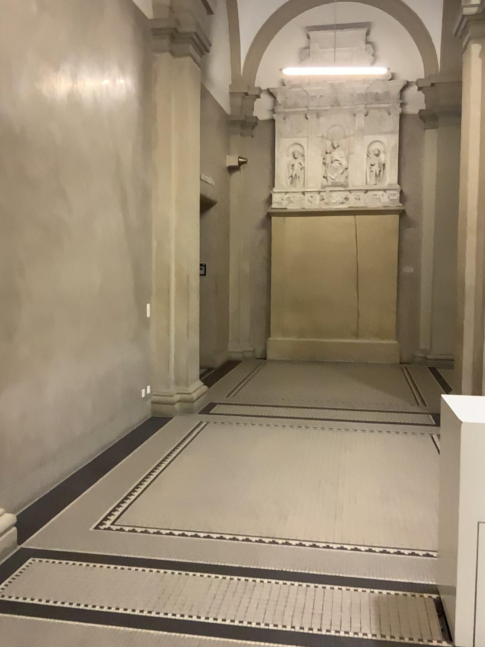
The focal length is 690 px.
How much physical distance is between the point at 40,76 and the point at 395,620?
158 inches

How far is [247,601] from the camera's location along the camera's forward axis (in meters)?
3.41

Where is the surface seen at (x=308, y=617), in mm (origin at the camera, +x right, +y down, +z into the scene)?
(307, 1367, 3273)

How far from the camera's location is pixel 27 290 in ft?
14.8

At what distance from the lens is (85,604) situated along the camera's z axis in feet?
10.9

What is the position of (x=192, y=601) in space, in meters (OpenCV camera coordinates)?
(-0.25, 1.35, 3.40)

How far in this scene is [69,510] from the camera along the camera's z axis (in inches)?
181

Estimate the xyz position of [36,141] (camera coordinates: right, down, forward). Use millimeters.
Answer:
(-1402, -1241, 4637)

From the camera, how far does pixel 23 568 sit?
3.69m

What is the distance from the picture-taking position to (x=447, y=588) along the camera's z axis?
3.56 m

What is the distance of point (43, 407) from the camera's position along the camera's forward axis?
191 inches

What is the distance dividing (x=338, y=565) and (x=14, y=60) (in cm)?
366

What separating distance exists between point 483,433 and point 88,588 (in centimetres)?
207

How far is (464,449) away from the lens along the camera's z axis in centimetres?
293

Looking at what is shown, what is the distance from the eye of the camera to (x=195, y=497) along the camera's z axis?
4.84 m
